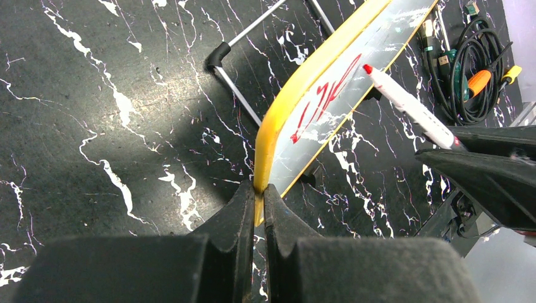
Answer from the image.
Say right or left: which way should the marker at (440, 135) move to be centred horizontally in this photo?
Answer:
left
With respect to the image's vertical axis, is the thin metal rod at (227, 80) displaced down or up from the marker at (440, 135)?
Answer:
up
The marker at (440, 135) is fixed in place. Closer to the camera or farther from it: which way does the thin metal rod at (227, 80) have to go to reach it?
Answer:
closer
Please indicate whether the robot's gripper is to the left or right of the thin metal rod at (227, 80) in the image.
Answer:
right
